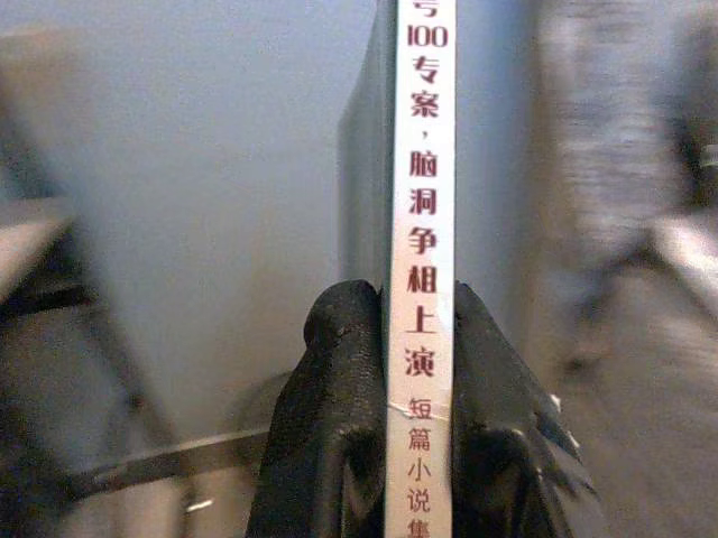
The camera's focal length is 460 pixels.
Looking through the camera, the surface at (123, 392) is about 823mm away.
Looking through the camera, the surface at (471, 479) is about 57mm away.
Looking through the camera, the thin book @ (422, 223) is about 66mm away.
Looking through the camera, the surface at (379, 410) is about 61mm away.
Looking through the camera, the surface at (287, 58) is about 577mm away.
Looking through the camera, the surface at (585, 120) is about 536mm away.
